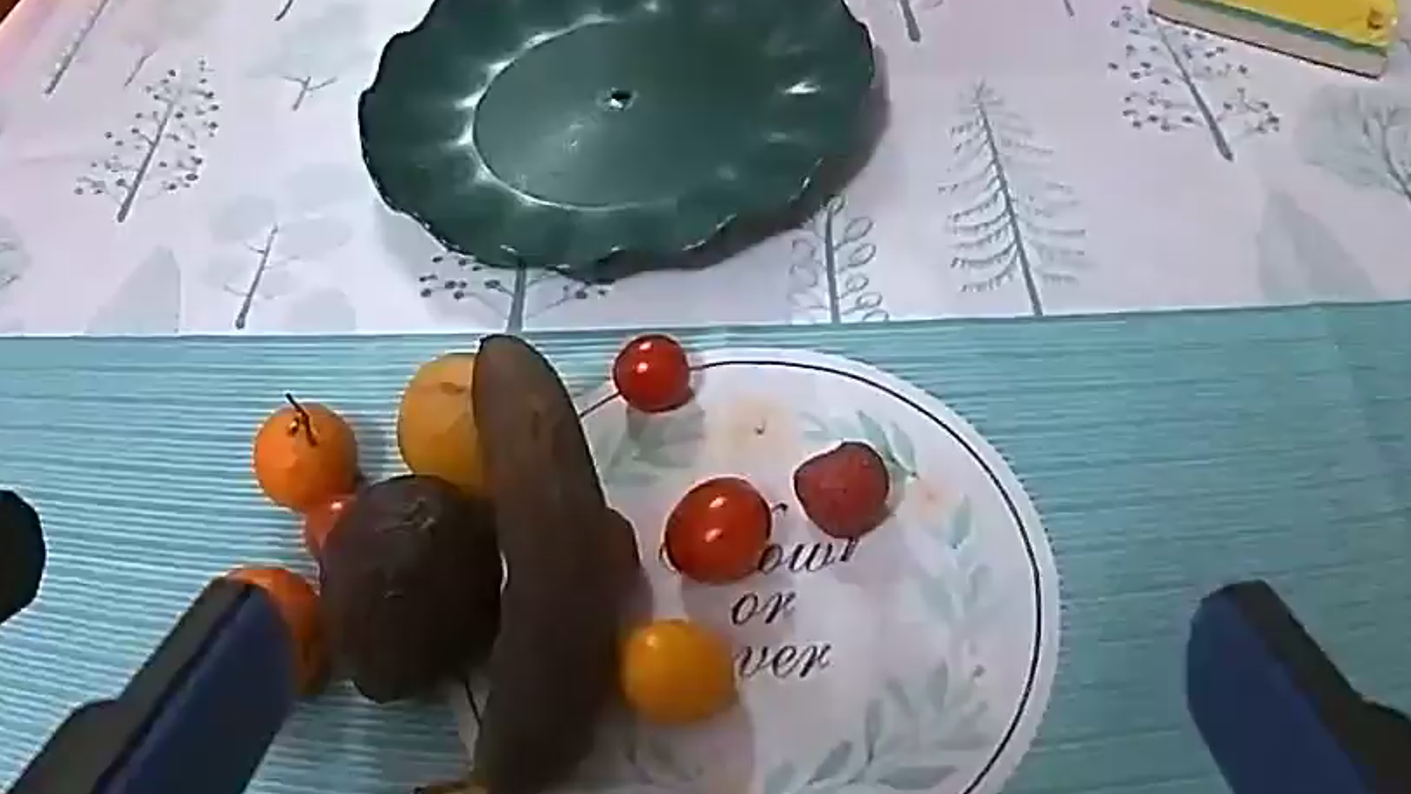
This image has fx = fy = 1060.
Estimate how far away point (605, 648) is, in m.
0.302
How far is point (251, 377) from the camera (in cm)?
41.2
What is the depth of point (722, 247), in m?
0.445
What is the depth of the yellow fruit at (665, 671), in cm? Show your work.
True size ≈ 3.4 cm
Opposite edges: (622, 671), (735, 671)
Size in the image = 735 − 622 = 113 px
Depth = focal length × true size ÷ size in the image = 1060 × 3.4 ÷ 113 = 31.9 cm
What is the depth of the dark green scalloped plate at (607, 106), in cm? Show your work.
True size ≈ 24.1 cm
Opposite edges: (368, 167), (869, 37)
Size in the image = √((869 − 368)² + (167 − 37)²) = 518 px
Depth = focal length × true size ÷ size in the image = 1060 × 24.1 ÷ 518 = 49.3 cm
